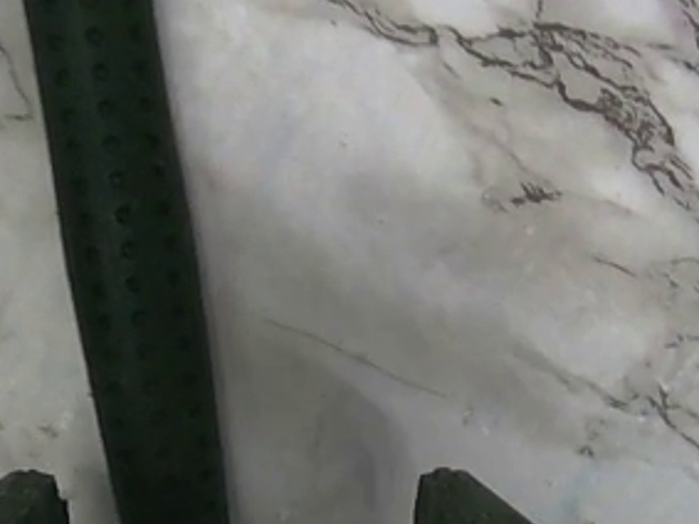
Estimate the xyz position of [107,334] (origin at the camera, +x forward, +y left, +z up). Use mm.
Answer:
(146, 37, -11)

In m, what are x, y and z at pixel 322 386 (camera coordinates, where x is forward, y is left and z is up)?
(0.163, 0.005, -0.021)

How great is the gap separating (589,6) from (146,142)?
7.3 cm

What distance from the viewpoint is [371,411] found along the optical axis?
16.3 centimetres

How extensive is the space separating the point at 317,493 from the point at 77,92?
0.076 meters

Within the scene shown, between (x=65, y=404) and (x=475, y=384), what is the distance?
0.069m

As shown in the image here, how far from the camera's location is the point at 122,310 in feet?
0.476

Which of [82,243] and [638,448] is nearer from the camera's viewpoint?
[82,243]

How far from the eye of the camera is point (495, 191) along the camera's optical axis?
0.162 metres

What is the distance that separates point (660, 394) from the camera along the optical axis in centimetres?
16.5

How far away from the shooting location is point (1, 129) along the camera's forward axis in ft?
0.518

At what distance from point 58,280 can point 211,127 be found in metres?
0.036

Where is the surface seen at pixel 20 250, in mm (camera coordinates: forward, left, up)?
(159, 55, 2)

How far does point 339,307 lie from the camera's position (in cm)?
16.2

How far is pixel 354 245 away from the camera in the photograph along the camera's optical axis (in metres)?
0.161

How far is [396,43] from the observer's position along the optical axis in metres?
0.160

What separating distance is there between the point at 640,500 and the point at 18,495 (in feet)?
0.339

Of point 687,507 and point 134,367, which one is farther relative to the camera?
point 687,507

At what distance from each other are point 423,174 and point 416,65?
17mm

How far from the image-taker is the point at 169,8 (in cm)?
15.8
